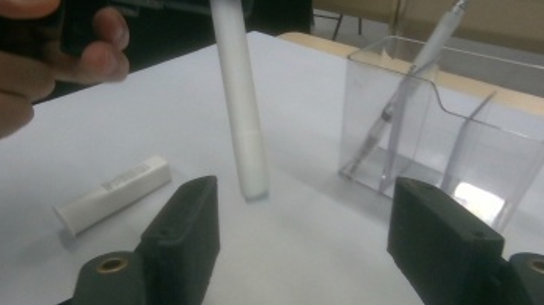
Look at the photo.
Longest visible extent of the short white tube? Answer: about 89mm
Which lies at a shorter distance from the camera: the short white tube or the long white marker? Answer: the long white marker
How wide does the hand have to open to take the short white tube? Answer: about 23mm
